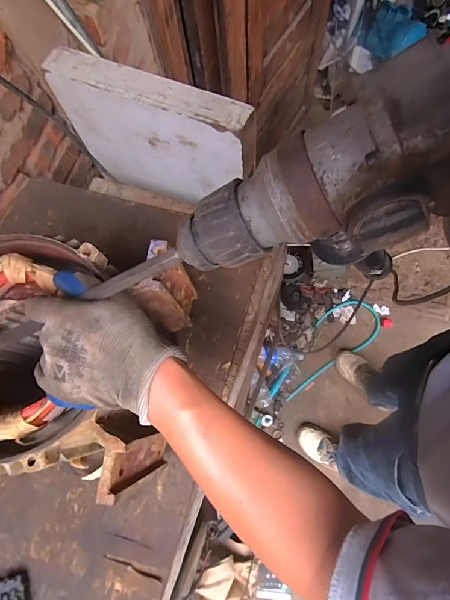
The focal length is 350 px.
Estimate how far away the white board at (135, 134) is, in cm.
66.9
